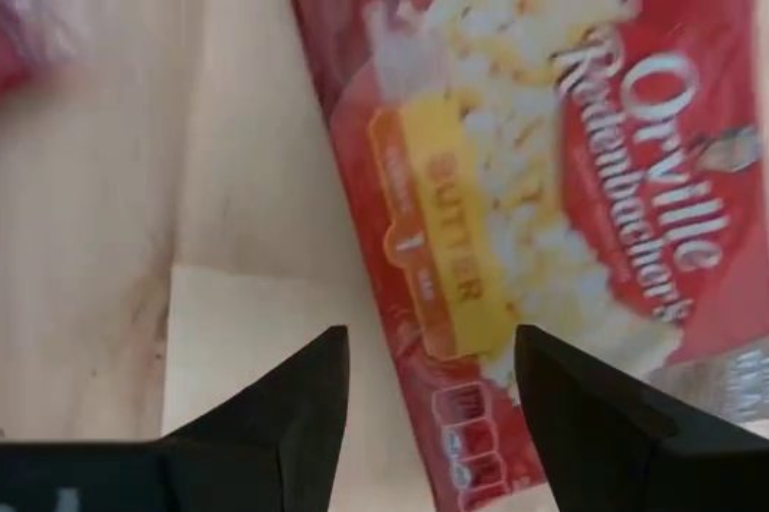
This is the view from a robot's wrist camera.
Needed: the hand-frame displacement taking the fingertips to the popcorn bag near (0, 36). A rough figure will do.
left 9 cm, then up 7 cm, then forward 1 cm
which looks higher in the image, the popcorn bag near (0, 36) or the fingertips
the popcorn bag near (0, 36)
